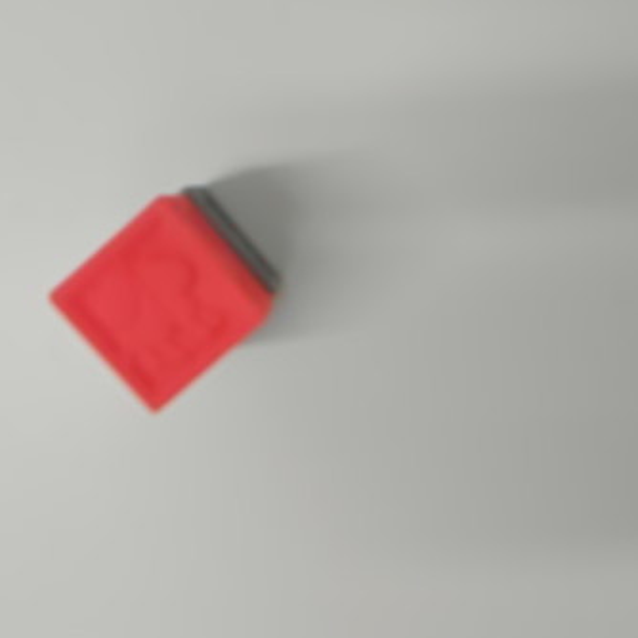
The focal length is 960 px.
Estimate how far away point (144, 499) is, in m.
0.46
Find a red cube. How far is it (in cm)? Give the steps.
Position in the image: (178, 289)
Edges: (119, 234), (225, 353)
Span in pixels = sqrt((225 - 119)^2 + (353 - 234)^2) = 159 px
Physical span ≈ 5.4 cm
Distance from the camera = focal length * physical span / span in pixels = 960 * 5.4 / 159 = 32.6 cm
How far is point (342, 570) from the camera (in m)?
0.47
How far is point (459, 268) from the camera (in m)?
0.43
